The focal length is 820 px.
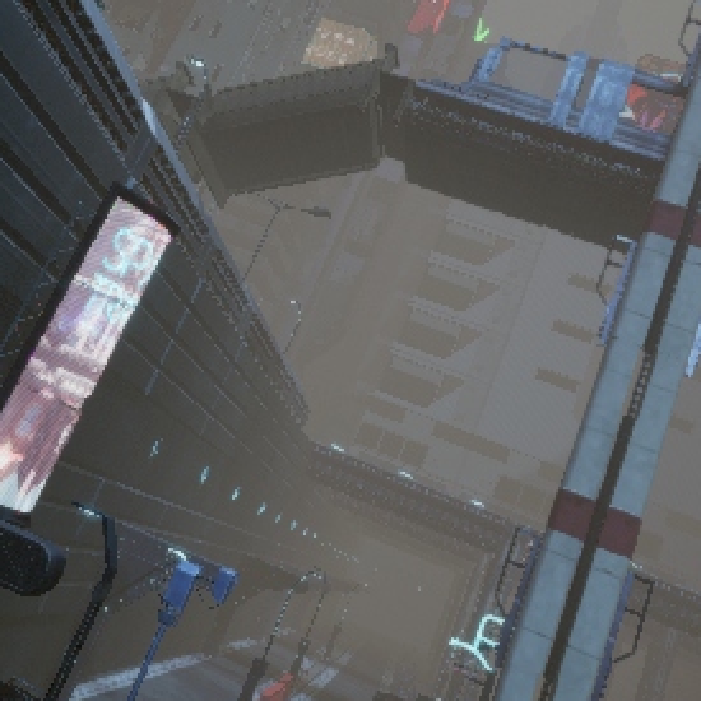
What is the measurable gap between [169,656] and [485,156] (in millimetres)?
24709

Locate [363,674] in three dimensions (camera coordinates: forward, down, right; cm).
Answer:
(5837, 2243, 91)

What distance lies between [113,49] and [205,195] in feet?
136

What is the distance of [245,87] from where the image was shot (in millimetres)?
27748

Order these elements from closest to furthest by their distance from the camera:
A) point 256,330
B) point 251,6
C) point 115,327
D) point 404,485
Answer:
point 115,327, point 256,330, point 404,485, point 251,6

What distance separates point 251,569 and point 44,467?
946 inches

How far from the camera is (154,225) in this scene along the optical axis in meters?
19.0

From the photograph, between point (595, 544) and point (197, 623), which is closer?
point (595, 544)

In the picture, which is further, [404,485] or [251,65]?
[251,65]

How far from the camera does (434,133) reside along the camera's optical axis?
27.0 metres

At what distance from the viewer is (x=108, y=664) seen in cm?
2810

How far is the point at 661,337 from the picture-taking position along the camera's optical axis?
22.5 meters

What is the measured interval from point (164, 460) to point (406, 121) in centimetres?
1360

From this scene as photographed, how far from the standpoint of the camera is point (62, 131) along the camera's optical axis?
1427 centimetres

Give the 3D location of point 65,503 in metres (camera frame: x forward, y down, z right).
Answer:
(20.40, 3.69, -7.04)

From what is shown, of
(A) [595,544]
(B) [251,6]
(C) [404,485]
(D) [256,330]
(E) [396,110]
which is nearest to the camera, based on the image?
(A) [595,544]

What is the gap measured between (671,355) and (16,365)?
16.7 meters

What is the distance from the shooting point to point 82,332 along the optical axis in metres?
17.6

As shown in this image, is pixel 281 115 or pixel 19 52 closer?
pixel 19 52

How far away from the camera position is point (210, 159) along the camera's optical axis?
2900cm

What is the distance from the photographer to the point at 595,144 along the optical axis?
2533 cm

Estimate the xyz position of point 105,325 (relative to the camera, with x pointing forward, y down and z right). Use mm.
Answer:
(18568, -647, -5555)

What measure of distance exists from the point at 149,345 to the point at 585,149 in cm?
1496
